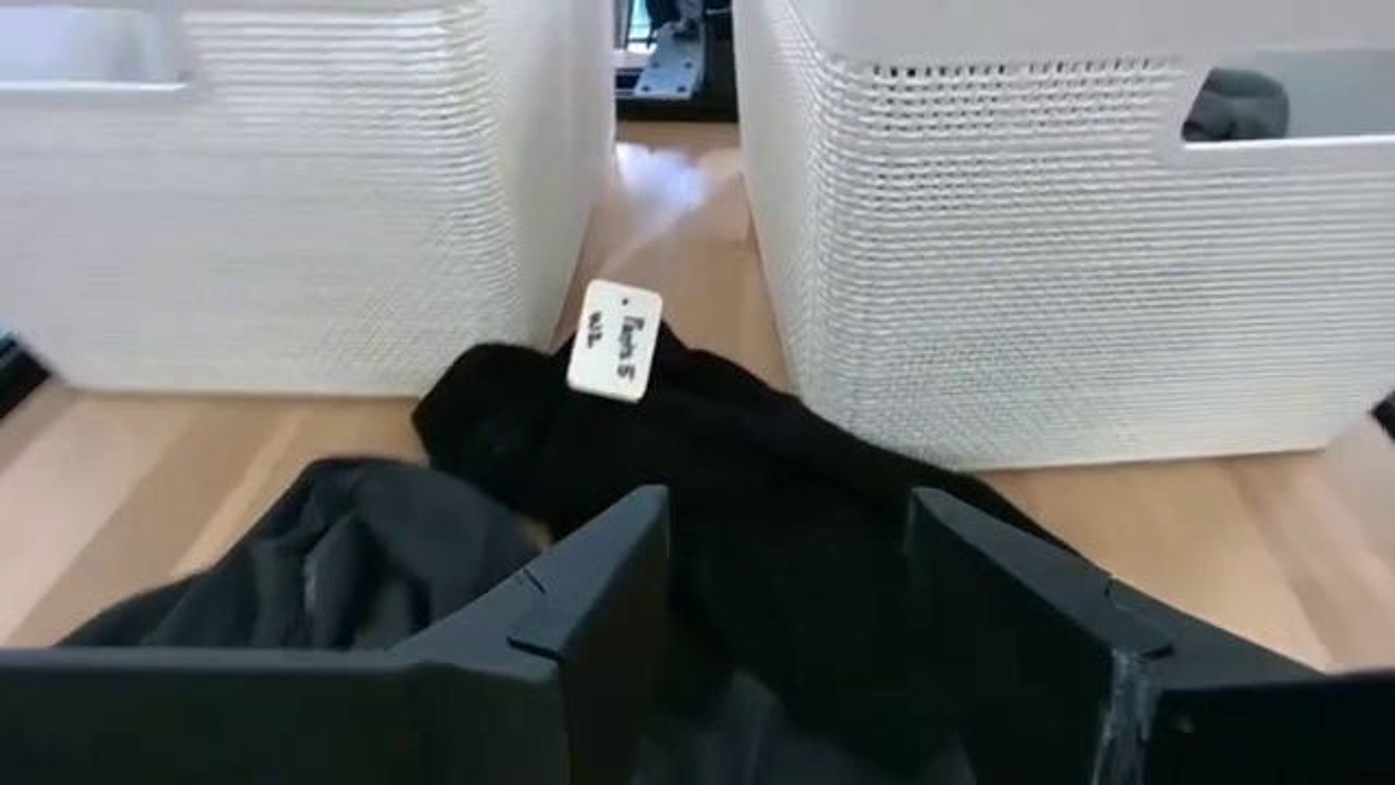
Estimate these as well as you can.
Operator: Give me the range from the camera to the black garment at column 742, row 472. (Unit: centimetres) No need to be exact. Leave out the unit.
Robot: 30
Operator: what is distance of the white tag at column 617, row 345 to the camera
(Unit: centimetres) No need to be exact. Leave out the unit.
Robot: 32
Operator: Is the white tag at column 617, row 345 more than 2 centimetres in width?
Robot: yep
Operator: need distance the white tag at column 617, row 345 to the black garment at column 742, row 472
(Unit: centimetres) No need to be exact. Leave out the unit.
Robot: 8
